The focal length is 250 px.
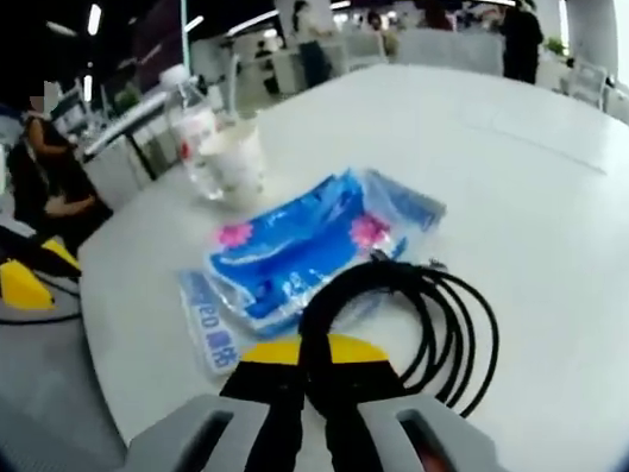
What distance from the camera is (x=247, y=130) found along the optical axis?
25.0 centimetres

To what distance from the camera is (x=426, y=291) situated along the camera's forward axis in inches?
5.75

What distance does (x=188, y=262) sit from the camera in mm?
238

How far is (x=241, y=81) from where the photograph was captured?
341.4cm

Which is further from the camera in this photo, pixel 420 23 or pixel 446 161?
pixel 420 23

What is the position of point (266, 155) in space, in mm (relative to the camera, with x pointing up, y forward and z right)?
(126, 377, -74)

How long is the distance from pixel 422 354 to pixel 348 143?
0.300 m

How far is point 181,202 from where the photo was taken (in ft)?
1.090

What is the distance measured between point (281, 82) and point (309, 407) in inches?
162.91

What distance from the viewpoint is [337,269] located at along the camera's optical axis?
0.179 metres

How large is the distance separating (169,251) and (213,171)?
0.355ft

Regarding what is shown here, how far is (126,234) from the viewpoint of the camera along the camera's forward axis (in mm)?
311

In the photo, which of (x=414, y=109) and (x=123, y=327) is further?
(x=414, y=109)

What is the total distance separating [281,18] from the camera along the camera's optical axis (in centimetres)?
282.8

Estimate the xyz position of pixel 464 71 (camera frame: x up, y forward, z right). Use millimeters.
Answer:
(581, 649, 550)

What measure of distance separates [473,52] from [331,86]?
0.643 meters

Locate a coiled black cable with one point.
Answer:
[425, 316]

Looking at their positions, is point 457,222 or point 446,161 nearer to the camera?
point 457,222
